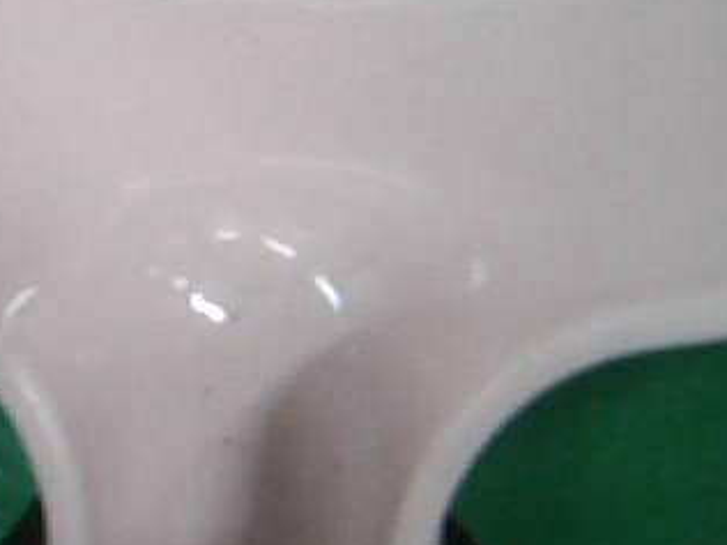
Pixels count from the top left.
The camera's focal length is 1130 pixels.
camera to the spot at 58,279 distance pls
About 108 mm.
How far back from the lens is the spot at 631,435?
169 mm from the camera.
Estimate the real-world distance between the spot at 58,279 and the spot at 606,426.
About 91 mm apart.
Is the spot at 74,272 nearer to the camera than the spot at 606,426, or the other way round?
The nearer one is the spot at 74,272.
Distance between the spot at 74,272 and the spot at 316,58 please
Looks like 34 mm.
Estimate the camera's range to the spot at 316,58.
That's 120 mm.
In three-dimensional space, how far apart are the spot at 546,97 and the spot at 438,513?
I get 43 mm.
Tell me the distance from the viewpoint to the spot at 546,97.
I'd estimate 117 mm.
